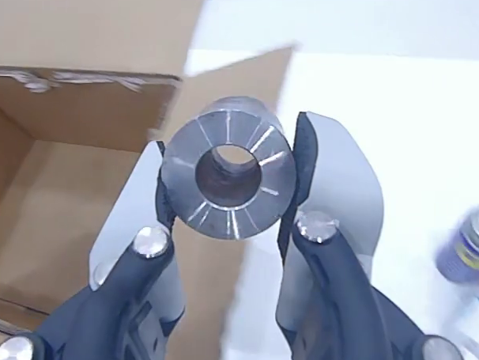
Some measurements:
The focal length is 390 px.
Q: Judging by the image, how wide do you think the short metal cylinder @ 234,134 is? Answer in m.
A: Close to 0.039 meters.
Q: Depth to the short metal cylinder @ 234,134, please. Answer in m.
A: Depth: 0.111 meters.
